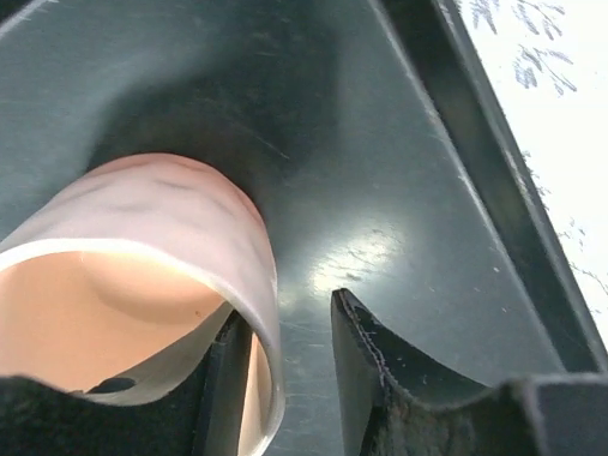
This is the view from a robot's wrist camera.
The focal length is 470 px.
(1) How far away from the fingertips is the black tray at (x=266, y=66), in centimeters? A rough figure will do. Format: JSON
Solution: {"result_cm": 8}
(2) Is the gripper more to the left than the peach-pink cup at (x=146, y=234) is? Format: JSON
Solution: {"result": false}
